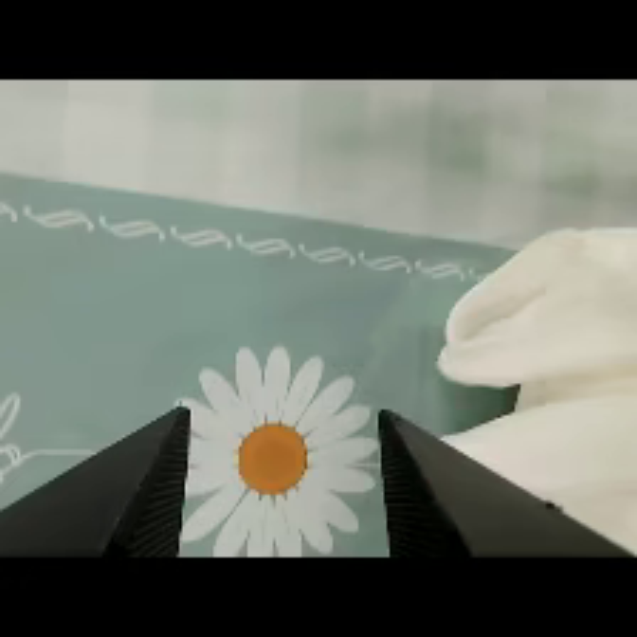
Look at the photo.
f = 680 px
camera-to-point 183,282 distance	34.4 centimeters.
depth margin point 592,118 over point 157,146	8.2 centimeters.
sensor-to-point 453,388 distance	38.9 centimeters.
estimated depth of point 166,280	34.1 centimeters.
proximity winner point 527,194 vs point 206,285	Point 206,285.
